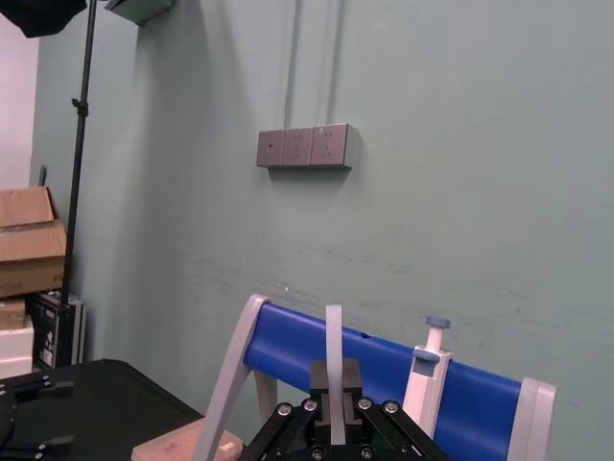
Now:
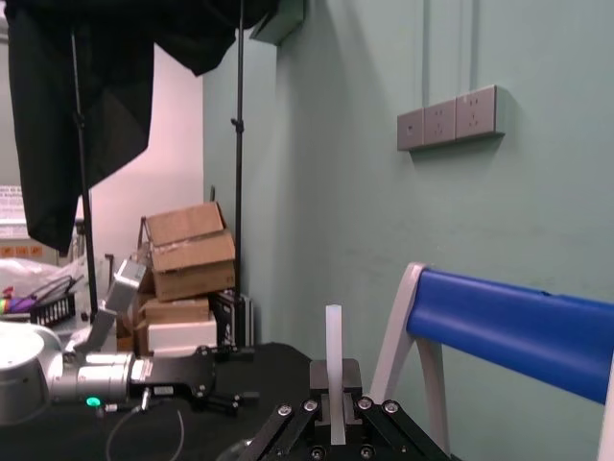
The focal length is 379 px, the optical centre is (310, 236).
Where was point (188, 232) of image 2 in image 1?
[3, 221]
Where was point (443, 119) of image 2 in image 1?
[301, 144]
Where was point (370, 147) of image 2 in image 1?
[231, 156]
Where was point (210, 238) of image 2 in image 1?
[34, 230]
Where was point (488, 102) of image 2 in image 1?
[340, 137]
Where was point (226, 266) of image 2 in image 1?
[54, 263]
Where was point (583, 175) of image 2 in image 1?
[407, 215]
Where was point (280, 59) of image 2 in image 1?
[141, 40]
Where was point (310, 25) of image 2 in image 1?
[178, 14]
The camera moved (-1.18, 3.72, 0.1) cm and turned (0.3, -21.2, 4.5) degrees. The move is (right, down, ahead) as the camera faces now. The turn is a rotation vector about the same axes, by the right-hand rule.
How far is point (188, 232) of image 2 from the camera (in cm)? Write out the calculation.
Match in image 1: (3, 221)
Lens distortion: small
Corrected for the turn = (3, 221) rotated by (-0.3, 21.2, -4.5) degrees = (188, 240)
Shift in y = 240 − 232 = 8 px, too small to triangulate
Depth by eye ≈ 185.3 cm
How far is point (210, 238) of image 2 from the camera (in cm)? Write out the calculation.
Match in image 1: (34, 230)
Lens distortion: small
Corrected for the turn = (34, 230) rotated by (-0.3, 21.2, -4.5) degrees = (210, 246)
Shift in y = 246 − 238 = 8 px, too small to triangulate
Depth by eye ≈ 187.6 cm
